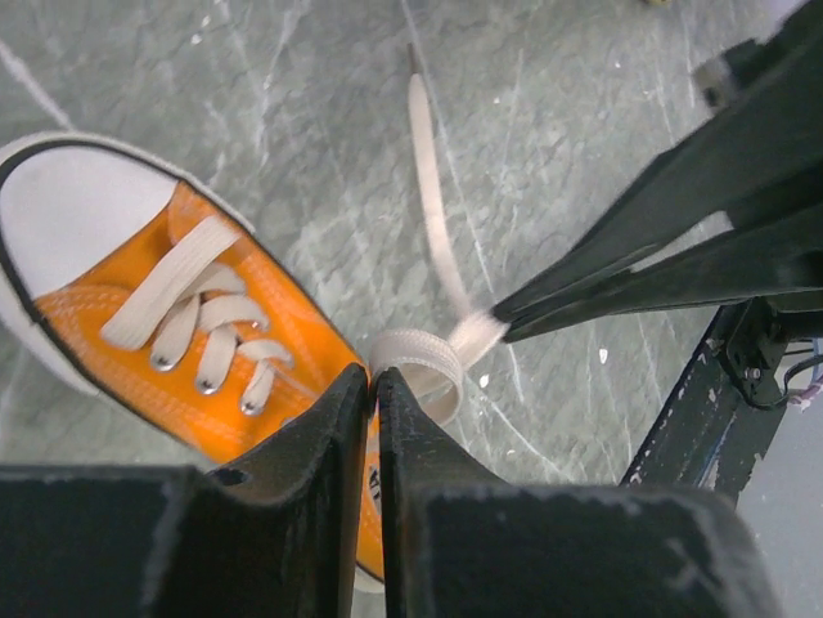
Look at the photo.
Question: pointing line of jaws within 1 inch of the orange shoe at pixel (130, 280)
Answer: no

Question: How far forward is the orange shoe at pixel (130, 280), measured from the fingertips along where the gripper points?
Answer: about 4.4 centimeters

